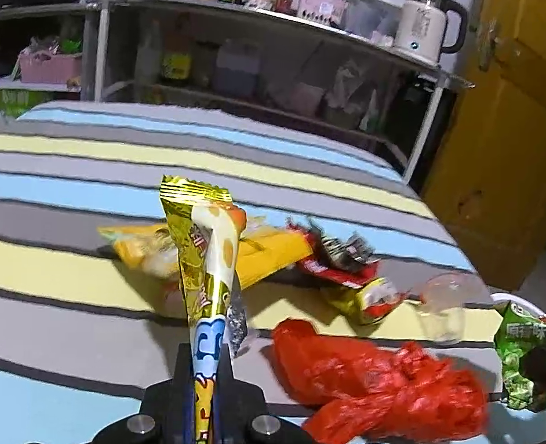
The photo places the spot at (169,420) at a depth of 7.2 cm.
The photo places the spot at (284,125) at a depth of 130.8 cm.
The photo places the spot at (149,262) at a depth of 19.4 cm.
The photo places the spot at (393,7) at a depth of 99.3 cm.
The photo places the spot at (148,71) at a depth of 117.4 cm.
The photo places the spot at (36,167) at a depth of 29.9 cm.
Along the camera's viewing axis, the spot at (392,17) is 102.9 cm out.
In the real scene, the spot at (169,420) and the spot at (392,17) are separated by 129.8 cm, point to point.
